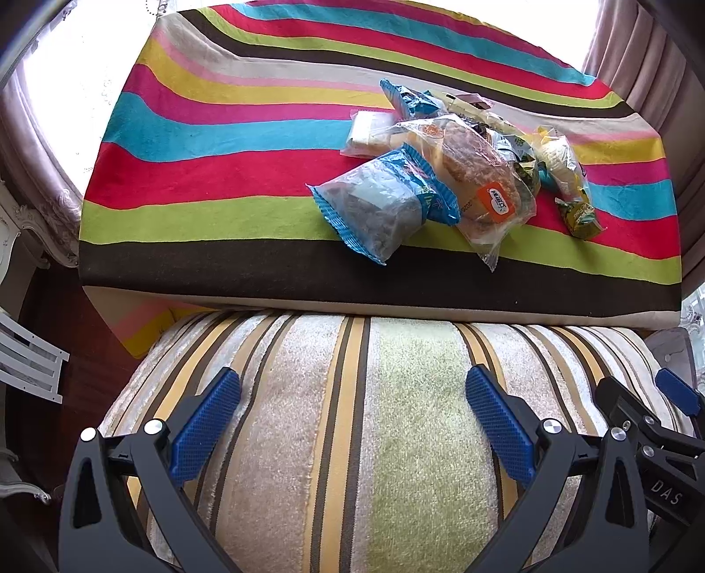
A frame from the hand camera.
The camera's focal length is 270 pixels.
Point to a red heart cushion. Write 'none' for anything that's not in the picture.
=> none
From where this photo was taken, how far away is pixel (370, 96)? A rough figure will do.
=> About 0.30 m.
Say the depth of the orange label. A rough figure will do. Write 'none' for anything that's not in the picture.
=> About 0.16 m.
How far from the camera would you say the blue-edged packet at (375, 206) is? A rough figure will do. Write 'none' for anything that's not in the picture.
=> About 0.16 m.
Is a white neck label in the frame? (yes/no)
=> No.
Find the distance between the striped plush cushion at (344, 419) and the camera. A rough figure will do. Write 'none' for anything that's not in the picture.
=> About 0.10 m.
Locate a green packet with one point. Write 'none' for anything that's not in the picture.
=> (577, 215)
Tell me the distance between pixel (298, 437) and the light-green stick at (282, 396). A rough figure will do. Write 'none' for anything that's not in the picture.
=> none
